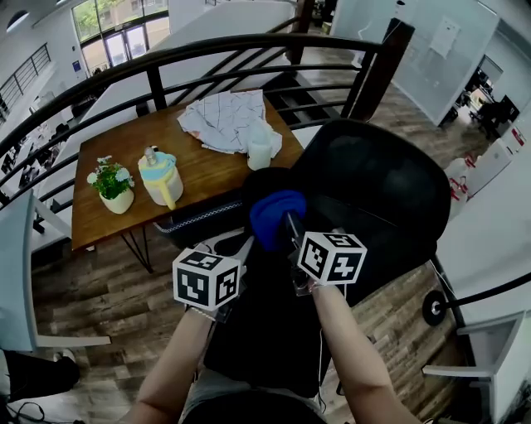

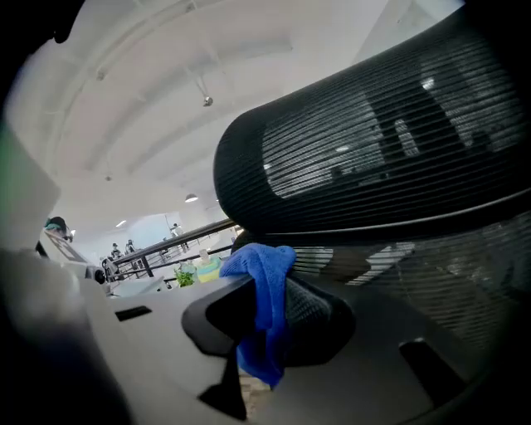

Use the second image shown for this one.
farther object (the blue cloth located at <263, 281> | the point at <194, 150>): the point at <194, 150>
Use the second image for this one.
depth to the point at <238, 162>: 103 mm
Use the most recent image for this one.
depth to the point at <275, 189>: 99 mm
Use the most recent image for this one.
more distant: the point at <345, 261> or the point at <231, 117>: the point at <231, 117>
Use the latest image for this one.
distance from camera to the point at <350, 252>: 83 mm
